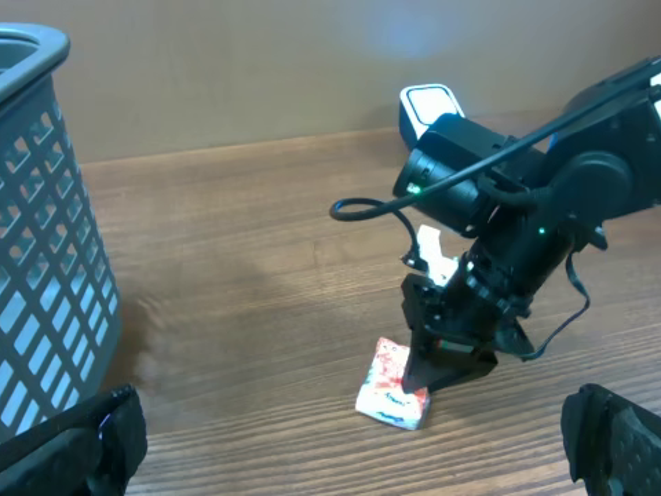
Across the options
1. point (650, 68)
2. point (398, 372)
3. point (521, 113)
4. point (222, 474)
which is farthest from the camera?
point (521, 113)

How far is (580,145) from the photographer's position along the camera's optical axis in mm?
227

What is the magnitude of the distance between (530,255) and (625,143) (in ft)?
0.290

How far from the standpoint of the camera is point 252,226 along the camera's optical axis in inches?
23.96

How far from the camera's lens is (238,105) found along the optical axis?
739 mm

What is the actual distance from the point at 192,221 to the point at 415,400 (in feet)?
1.288

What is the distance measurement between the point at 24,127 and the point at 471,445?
1.331ft

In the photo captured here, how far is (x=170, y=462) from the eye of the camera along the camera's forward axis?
378mm

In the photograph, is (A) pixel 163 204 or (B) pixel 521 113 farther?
(B) pixel 521 113

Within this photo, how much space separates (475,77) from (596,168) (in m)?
0.631

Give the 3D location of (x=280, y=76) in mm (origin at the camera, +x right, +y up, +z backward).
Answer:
(-79, 274, -721)

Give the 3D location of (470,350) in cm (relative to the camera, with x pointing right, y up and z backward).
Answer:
(10.4, -7.6, -32.5)

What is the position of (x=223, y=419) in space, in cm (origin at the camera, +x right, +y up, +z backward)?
(-9.4, -15.3, -40.3)

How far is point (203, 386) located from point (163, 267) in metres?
0.185

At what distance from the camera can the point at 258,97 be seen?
0.737 meters

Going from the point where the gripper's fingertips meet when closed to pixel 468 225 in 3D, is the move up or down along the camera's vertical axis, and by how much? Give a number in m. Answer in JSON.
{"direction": "up", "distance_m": 0.049}

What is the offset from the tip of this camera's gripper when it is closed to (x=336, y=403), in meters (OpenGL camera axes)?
(0.000, -0.108, -0.314)

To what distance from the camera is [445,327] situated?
323mm

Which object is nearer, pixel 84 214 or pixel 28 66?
pixel 28 66

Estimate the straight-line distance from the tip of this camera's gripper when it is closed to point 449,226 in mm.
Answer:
229

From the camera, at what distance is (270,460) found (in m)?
0.373

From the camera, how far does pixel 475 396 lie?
40.5 cm

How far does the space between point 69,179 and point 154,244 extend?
9.36 inches

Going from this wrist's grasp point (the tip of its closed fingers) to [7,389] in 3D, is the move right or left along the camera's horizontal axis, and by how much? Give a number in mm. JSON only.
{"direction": "left", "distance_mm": 201}

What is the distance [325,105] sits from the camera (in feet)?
2.509

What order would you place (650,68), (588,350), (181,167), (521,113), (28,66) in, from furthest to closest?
(521,113), (181,167), (588,350), (28,66), (650,68)

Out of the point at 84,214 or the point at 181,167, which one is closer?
the point at 84,214
